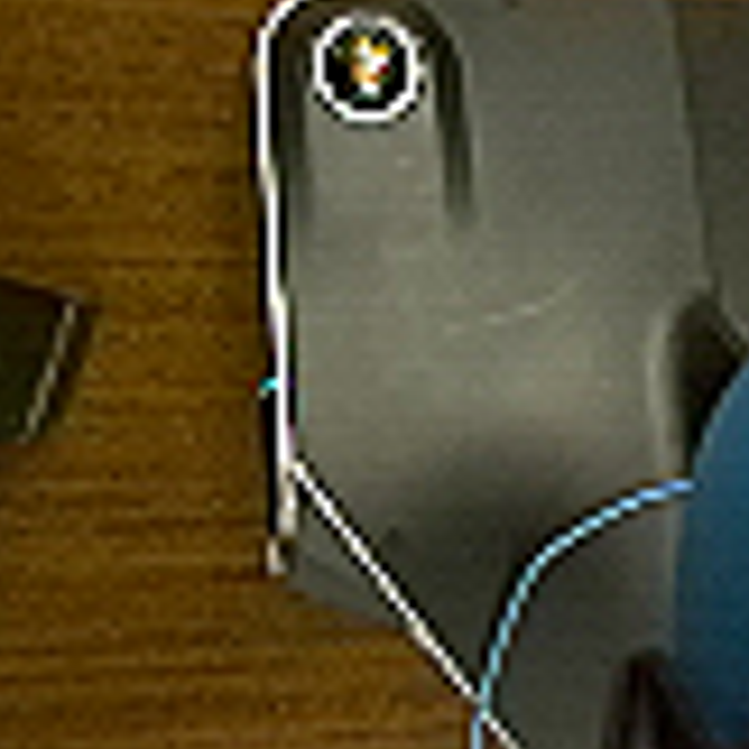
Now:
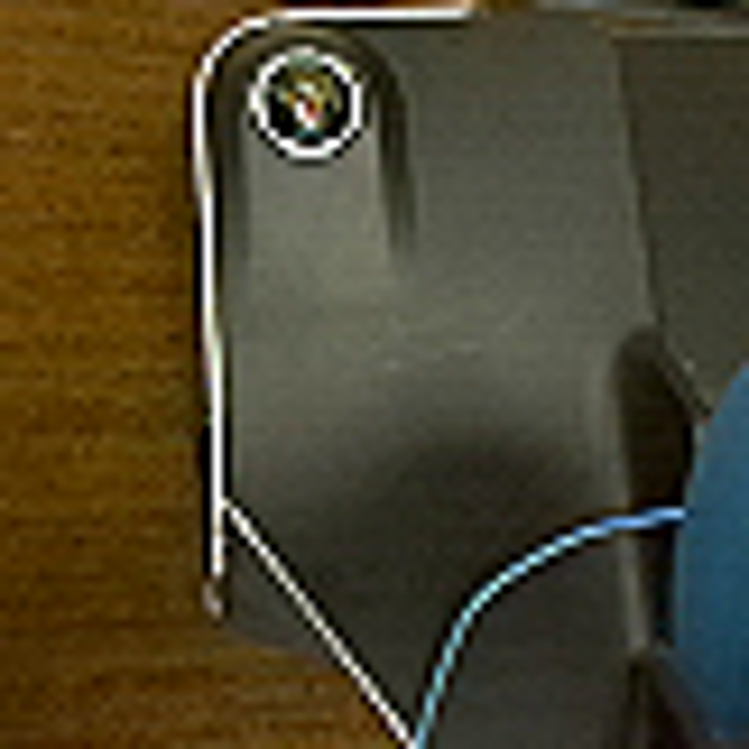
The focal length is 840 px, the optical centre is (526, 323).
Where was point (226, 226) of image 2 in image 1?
[290, 189]
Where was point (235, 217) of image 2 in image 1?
[298, 180]
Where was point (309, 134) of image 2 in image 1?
[365, 97]
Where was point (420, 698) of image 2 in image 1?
[485, 651]
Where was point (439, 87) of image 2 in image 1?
[495, 51]
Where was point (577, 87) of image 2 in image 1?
[634, 50]
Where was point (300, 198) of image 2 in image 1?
[359, 162]
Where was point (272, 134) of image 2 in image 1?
[328, 96]
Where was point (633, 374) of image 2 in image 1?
[688, 340]
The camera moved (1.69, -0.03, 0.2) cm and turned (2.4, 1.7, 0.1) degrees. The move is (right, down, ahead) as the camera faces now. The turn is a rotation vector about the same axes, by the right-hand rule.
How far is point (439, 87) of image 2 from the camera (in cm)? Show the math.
Same point in image 1: (495, 51)
Lens distortion: small
Without the rotation = (495, 51) rotated by (-2.4, -1.7, -0.1) degrees = (470, 89)
Shift in x = 470 - 439 = 31 px
Pixels from centre = 470 - 526 = -56 px
Depth = (focal length * move right - pixels from centre * move ahead) / shift = (840 * 1.69 - (-56) * 0.2) / 31 = (1419.6 - (-11.2)) / 31 = 1430.8 / 31 = 46.2 cm
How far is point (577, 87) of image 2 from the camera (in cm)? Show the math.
Same point in image 1: (634, 50)
Lens distortion: small
Without the rotation = (634, 50) rotated by (-2.4, -1.7, -0.1) degrees = (607, 89)
Shift in x = 607 - 577 = 30 px
Pixels from centre = 607 - 526 = 81 px
Depth = (focal length * move right - pixels from centre * move ahead) / shift = (840 * 1.69 - 81 * 0.2) / 30 = (1419.6 - 16.2) / 30 = 1403.4 / 30 = 46.8 cm
